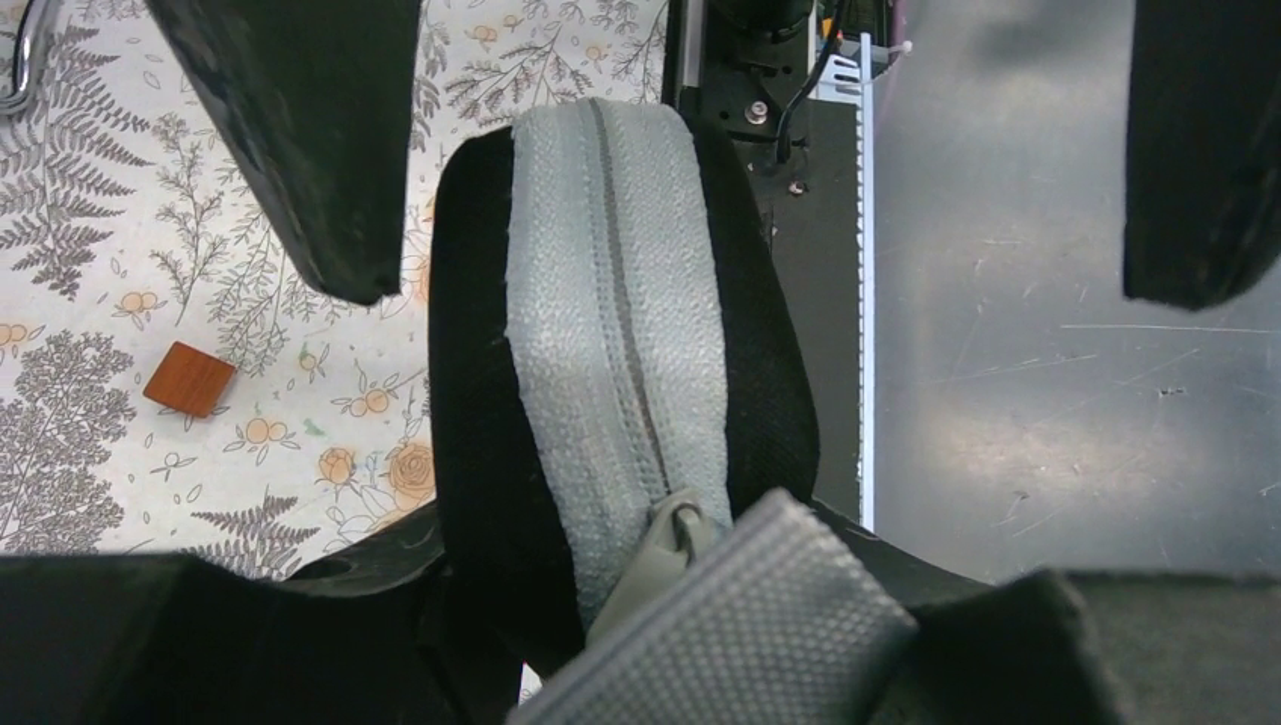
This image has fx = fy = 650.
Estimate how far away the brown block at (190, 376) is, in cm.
30.4
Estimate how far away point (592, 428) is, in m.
0.066
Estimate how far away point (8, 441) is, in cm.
31.3
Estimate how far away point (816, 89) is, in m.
0.424
